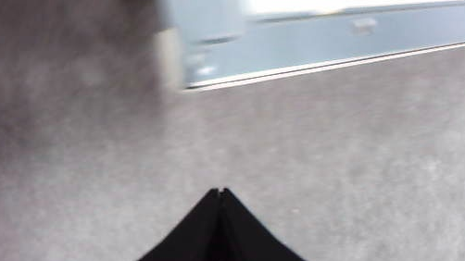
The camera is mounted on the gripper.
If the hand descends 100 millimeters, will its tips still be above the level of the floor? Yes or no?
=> no
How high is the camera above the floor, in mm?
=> approx. 153 millimeters
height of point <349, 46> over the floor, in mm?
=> approx. 47 millimeters
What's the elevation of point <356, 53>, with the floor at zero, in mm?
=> approx. 47 millimeters
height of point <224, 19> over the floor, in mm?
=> approx. 47 millimeters
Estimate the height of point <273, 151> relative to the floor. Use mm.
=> approx. 0 millimeters
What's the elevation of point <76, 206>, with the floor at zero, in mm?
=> approx. 0 millimeters
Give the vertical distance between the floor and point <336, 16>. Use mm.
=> approx. 46 millimeters
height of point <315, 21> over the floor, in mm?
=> approx. 46 millimeters
